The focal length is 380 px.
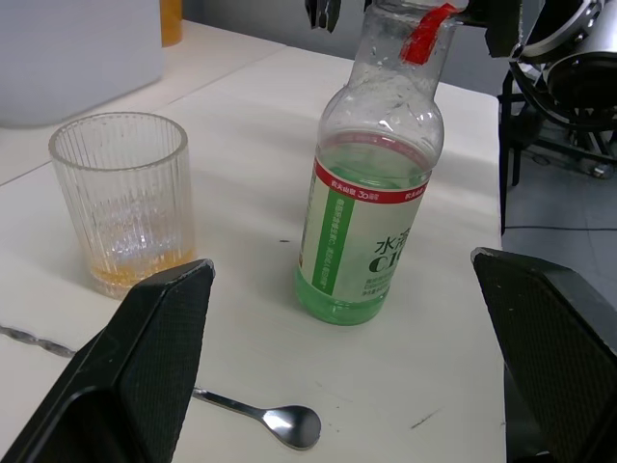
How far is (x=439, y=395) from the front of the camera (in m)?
0.214

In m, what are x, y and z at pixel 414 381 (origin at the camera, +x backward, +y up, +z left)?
(-0.219, -0.089, -0.062)

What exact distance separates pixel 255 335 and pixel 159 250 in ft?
0.250

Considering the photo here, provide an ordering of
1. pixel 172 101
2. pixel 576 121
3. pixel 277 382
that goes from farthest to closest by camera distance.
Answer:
pixel 172 101
pixel 576 121
pixel 277 382

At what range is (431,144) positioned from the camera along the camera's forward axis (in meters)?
0.180

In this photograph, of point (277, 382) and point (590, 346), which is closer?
point (590, 346)

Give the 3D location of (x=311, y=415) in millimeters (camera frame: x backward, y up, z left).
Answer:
(-194, -96, -2)

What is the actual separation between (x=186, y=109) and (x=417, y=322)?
1.237 feet

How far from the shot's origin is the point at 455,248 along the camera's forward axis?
319mm

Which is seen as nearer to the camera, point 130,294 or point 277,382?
point 130,294

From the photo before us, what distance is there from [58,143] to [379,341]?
0.705 feet

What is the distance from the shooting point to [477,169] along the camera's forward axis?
17.39 inches

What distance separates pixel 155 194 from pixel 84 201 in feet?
0.122

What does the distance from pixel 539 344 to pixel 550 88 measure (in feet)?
1.030

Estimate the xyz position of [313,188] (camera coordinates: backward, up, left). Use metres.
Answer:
(-0.207, 0.021, -0.003)

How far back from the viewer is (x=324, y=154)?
0.191 metres

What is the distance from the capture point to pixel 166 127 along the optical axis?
0.772 feet

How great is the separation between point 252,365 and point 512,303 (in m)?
0.165

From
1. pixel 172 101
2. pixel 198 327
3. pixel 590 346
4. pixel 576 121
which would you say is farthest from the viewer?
pixel 172 101

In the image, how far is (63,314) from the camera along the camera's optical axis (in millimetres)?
227

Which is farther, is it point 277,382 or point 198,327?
point 277,382

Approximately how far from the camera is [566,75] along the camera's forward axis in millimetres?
296

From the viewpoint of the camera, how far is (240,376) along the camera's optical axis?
20.9 centimetres
